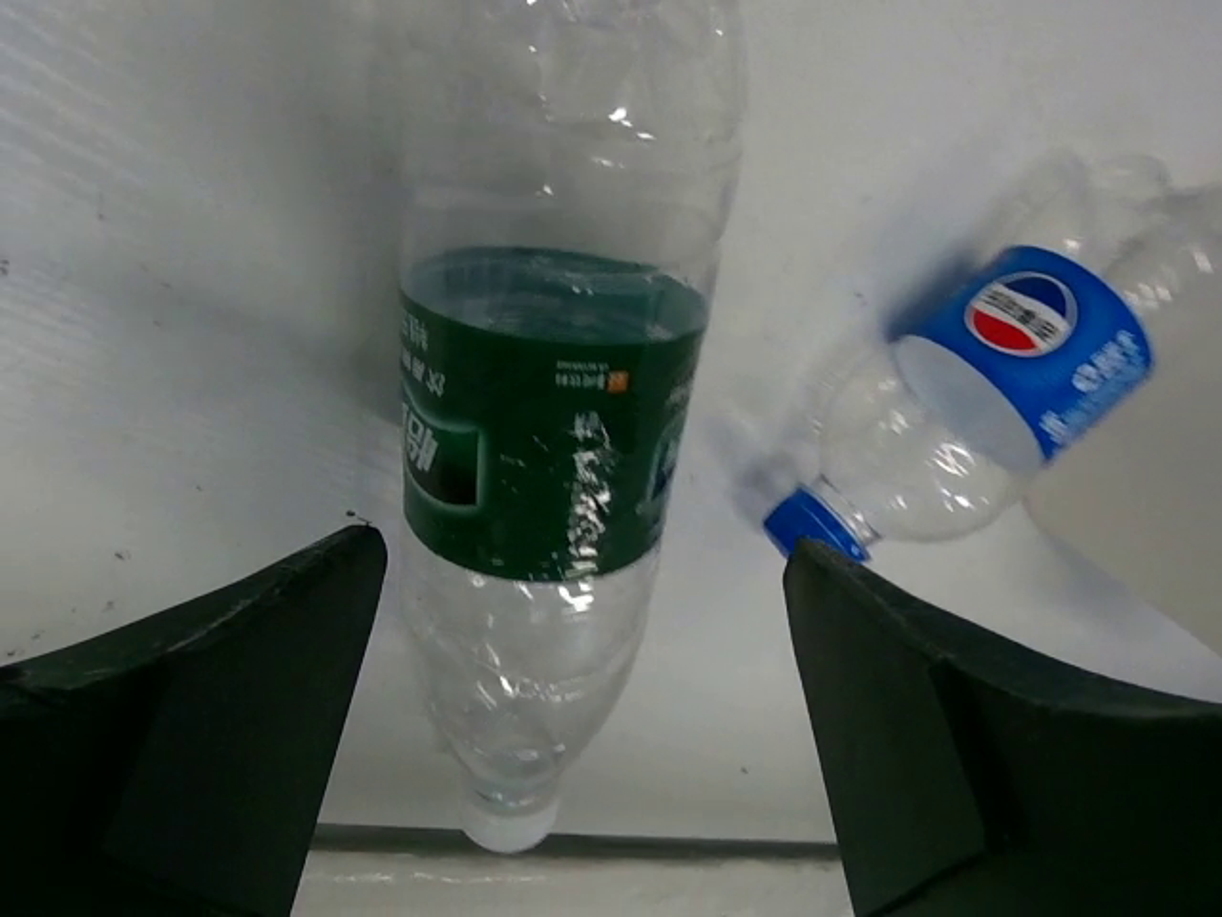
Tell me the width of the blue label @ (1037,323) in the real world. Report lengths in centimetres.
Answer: I'd put it at 5.2 centimetres.
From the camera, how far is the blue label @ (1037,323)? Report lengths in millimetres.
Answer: Around 203 millimetres.
